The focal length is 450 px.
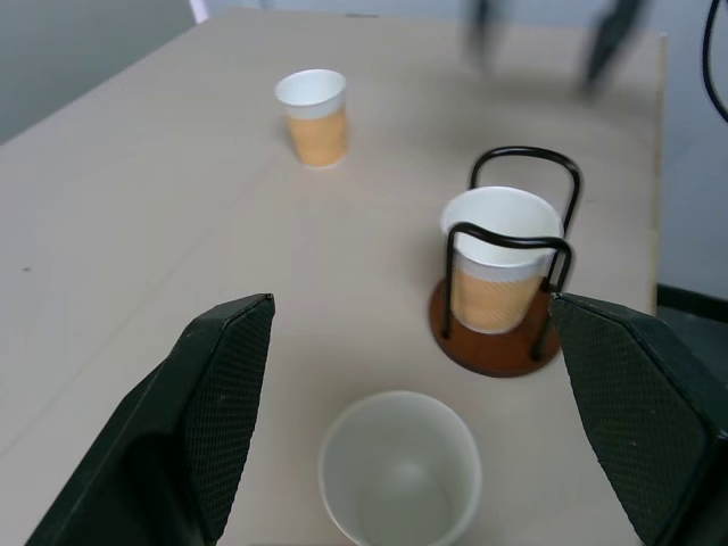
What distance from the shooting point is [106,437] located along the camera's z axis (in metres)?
0.060

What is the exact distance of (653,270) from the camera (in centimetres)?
35.6

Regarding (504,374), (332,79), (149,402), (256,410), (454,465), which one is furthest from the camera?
(332,79)

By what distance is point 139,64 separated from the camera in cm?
74.4

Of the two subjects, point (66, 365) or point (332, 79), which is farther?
point (332, 79)

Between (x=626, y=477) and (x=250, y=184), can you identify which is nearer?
(x=626, y=477)

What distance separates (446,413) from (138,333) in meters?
0.273

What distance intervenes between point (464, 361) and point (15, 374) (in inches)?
13.96

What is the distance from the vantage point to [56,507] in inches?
2.13

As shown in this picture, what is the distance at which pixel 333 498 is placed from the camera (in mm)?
203

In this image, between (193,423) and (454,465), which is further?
(454,465)

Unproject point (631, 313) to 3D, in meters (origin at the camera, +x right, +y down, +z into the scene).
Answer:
(0.048, 0.007, 0.080)

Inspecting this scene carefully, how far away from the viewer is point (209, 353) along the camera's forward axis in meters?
0.070

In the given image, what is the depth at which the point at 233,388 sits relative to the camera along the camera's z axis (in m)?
0.076

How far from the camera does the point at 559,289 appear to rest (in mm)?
270

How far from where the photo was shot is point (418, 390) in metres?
0.314

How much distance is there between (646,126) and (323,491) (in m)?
0.486

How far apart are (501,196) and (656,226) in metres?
0.188

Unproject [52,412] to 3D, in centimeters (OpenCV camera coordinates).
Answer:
(-23.3, 10.3, 33.0)

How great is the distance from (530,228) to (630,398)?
0.232 metres

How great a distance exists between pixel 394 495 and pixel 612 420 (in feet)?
0.699

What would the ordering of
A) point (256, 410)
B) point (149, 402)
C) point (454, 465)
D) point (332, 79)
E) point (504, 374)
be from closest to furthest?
point (149, 402), point (256, 410), point (454, 465), point (504, 374), point (332, 79)

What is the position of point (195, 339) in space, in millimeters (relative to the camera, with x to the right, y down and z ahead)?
(-28, 11, 73)
